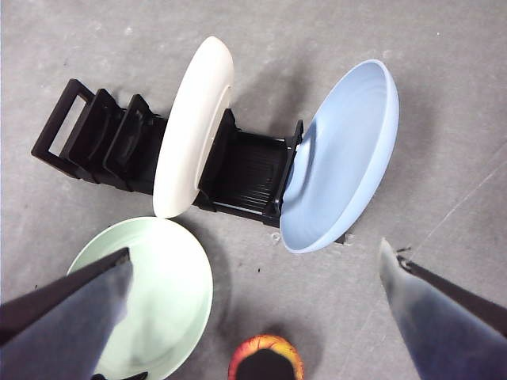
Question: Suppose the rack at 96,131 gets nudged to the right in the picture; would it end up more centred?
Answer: Yes

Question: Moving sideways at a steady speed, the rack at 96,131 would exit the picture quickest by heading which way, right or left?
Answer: Left

